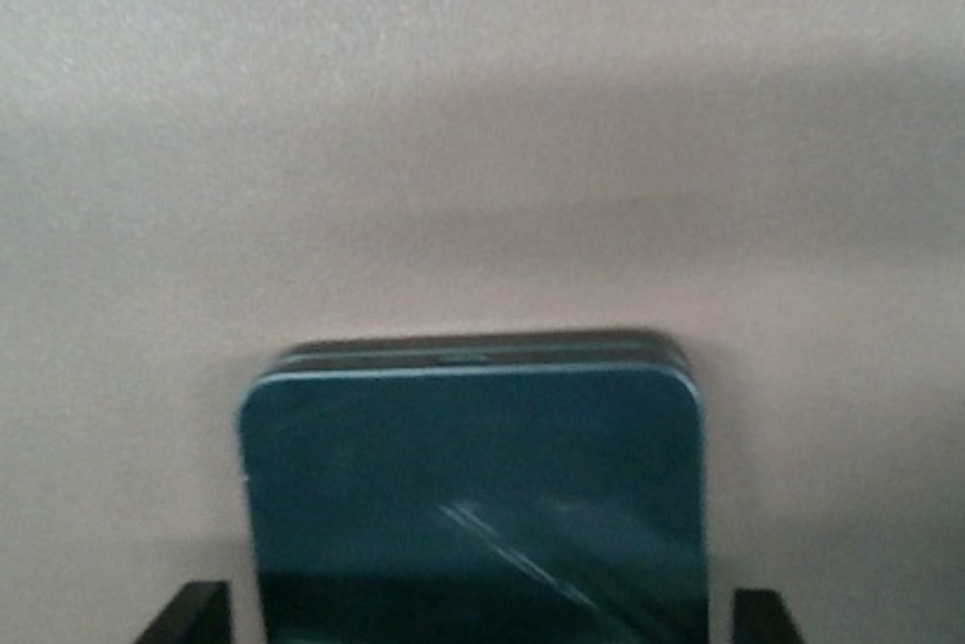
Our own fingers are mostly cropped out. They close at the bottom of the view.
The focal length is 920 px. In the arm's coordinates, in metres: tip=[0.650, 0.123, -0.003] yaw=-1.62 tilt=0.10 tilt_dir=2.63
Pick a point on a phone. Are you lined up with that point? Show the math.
Phone: at (478, 576)
Going straight down, the gripper lands at: (489, 616)
Gap right in the image ~ 0.001 m
Gap up in the image ~ 0.018 m
Image right, in the arm's axes = (cos(yaw), sin(yaw)) = (cos(-1.62), sin(-1.62)) = (-0.049, -0.999)
Image up, in the arm's axes = (-sin(yaw), cos(yaw)) = (0.999, -0.049)
Move = gap right * image right + gap up * image up = 0.001 * (-0.049, -0.999) + 0.018 * (0.999, -0.049) = (0.018, -0.002) m
New position = tip + move = (0.650, 0.123) + (0.018, -0.002) = (0.668, 0.121) m
Distance to move = sqrt(0.018**2 + (-0.002)**2) = 0.018 m
Lined up (within 0.02 m)? 0.018 < 0.02, so yes
